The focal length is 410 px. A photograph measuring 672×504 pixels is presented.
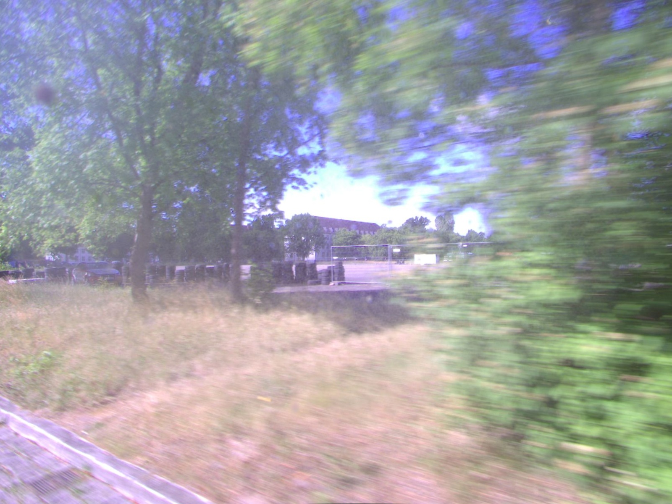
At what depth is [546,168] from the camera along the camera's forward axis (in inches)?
124

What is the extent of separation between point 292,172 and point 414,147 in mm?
8349

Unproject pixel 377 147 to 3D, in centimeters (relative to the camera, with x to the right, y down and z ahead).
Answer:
(31, -74, 304)

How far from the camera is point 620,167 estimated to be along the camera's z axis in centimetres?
190

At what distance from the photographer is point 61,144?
22.7ft

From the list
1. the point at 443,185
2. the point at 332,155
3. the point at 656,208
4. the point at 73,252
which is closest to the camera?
the point at 656,208

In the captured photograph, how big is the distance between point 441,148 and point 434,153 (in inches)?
18.2

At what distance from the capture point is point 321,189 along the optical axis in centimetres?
988

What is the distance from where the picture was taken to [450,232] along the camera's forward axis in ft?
9.26

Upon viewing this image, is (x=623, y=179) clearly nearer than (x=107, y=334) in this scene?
Yes

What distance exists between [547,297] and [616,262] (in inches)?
15.7

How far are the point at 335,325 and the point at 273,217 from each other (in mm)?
4494

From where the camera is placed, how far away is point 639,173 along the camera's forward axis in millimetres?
2003

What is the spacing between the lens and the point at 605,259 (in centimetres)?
205

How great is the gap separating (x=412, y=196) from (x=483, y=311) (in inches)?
38.1

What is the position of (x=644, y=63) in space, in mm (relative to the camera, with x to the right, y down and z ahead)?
(872, -511, 1133)

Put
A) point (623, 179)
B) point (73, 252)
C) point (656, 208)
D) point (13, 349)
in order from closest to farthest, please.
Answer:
point (656, 208)
point (623, 179)
point (13, 349)
point (73, 252)

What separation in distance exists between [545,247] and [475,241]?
1334 millimetres

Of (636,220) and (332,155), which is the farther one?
(332,155)

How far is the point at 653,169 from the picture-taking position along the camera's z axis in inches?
73.4

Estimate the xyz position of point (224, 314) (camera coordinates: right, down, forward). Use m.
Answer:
(-2.06, 1.12, 7.75)

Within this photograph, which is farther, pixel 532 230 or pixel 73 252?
pixel 73 252

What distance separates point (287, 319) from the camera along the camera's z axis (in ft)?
22.8
